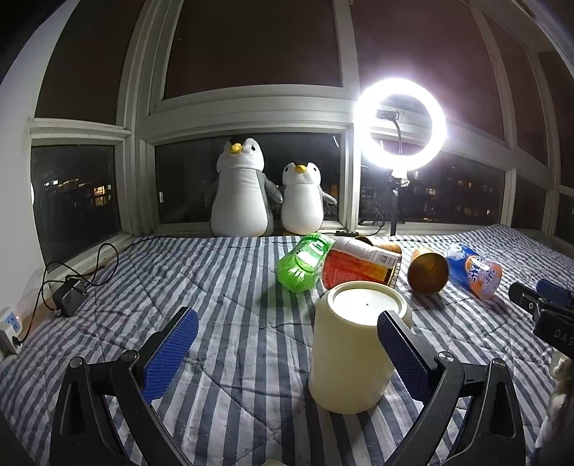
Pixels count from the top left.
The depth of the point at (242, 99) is 536 mm.
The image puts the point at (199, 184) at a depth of 684 mm.
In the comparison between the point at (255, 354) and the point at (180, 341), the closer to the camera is the point at (180, 341).
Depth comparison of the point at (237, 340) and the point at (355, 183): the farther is the point at (355, 183).
